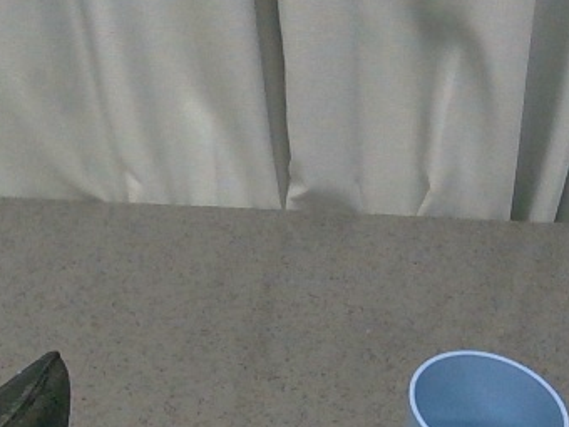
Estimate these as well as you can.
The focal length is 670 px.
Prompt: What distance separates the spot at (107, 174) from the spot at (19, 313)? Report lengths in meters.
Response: 0.195

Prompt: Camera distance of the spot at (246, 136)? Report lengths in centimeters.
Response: 64.8

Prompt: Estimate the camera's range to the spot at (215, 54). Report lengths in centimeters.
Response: 60.8

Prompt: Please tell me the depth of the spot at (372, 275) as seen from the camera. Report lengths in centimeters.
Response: 61.3

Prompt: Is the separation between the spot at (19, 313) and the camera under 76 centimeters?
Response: Yes

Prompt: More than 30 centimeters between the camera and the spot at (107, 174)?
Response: Yes

